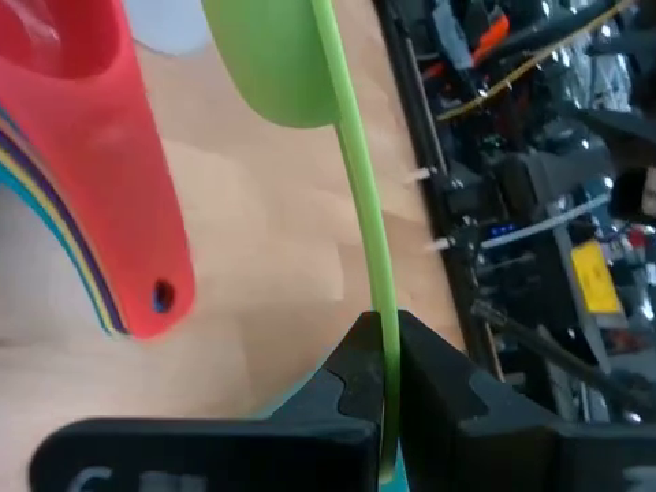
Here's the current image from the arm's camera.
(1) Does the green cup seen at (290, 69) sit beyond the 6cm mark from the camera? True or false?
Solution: True
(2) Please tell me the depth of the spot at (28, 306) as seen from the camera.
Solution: That's 15.7cm.
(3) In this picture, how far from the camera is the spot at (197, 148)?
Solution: I'd say 25.7cm.
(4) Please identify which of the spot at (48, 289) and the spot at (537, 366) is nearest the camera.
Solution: Going with the spot at (48, 289).
